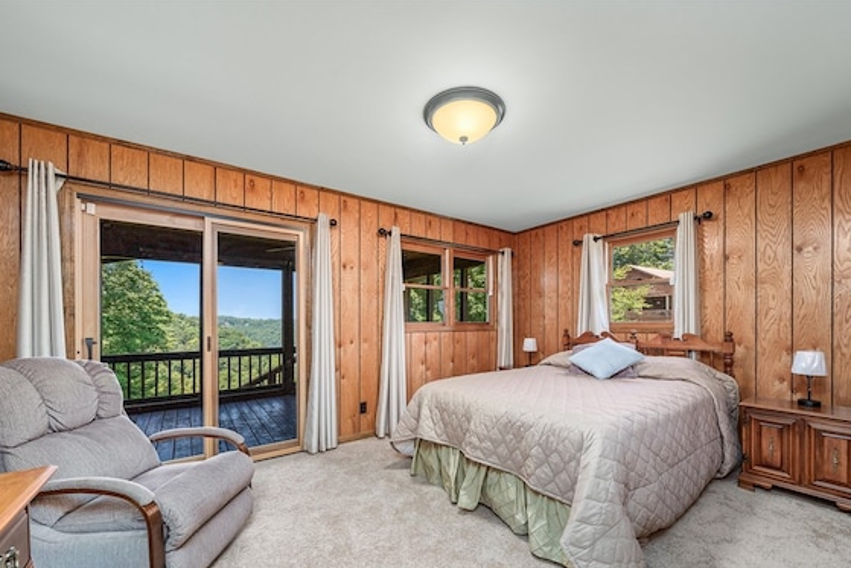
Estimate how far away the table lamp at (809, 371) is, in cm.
256.6
